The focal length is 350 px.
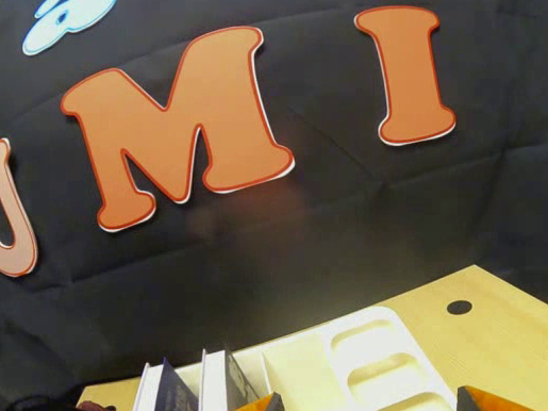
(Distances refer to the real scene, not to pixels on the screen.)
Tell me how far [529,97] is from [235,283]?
738 mm

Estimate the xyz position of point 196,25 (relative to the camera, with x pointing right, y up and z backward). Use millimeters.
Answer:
(-150, 343, -491)

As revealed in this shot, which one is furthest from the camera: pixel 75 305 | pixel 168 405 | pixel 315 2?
pixel 75 305

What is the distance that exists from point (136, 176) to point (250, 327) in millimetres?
397

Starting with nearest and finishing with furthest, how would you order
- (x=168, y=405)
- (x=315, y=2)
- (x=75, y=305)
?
(x=168, y=405) → (x=315, y=2) → (x=75, y=305)

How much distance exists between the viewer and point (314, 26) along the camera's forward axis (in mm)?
497

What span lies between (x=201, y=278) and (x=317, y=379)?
11.81 inches

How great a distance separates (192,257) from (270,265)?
14.6 centimetres

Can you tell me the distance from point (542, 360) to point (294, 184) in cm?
52.4

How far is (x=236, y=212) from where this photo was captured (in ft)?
1.90

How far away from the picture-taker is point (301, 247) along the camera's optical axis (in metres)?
0.61

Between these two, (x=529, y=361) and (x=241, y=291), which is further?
(x=241, y=291)

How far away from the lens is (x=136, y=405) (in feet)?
0.88

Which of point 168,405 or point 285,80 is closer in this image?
point 168,405

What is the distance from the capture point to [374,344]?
1.204 feet

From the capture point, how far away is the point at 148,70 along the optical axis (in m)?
0.51

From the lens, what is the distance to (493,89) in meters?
0.53

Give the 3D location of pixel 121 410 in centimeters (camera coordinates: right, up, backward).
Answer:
(-37.3, -47.4, -56.9)

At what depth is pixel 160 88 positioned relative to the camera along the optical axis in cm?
51.4

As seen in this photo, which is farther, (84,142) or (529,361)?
(84,142)

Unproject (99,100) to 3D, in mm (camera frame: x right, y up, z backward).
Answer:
(-312, 211, -512)

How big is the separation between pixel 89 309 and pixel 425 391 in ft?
2.13

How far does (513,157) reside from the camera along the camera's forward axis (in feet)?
1.90
